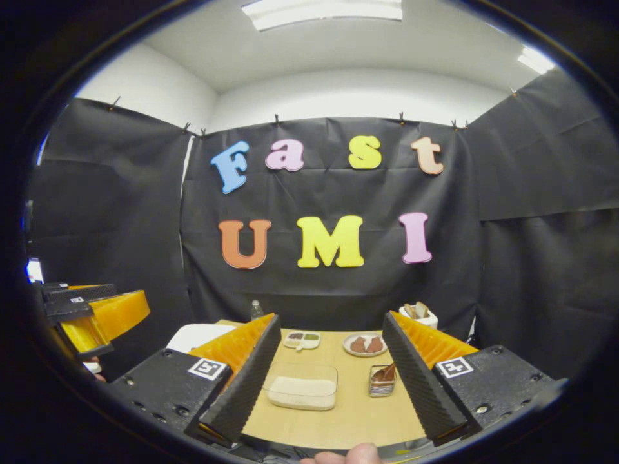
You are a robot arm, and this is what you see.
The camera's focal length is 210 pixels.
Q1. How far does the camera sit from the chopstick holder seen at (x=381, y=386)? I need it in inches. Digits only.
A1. 15.9

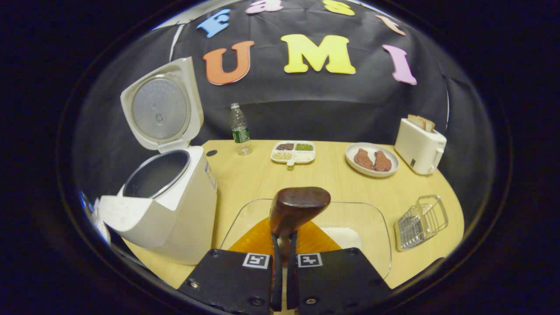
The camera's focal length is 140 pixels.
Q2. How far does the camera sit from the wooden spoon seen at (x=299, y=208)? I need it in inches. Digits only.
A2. 2.7

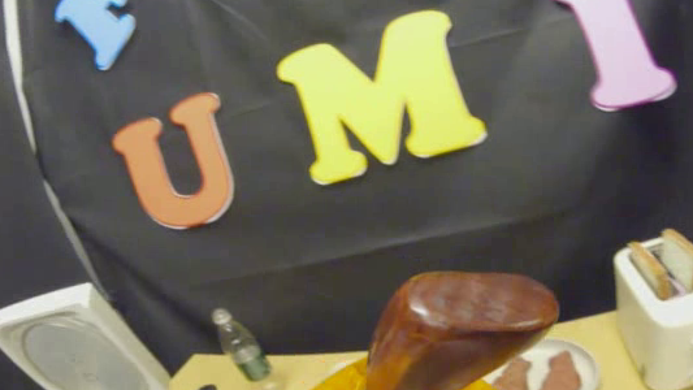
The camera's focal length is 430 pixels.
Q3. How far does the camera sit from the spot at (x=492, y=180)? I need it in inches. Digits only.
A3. 29.7

